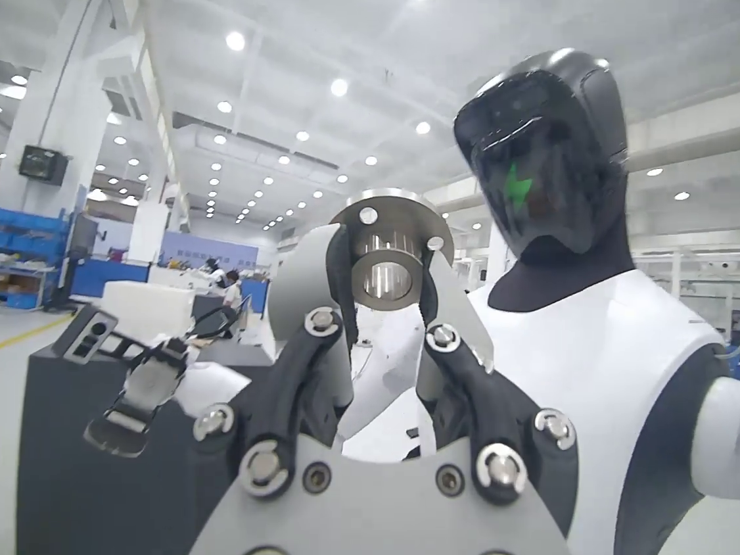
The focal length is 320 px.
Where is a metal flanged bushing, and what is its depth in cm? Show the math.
Pixel: (392, 227)
Endpoints: (378, 189), (414, 302)
Apparent size = √((414 − 378)² + (302 − 189)²) = 119 px
Real size ≈ 5.1 cm
Distance = focal length × real size ÷ apparent size = 320 × 5.1 ÷ 119 = 13.7 cm
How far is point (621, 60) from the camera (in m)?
3.783
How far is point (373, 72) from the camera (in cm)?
476.3
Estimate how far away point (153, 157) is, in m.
6.520
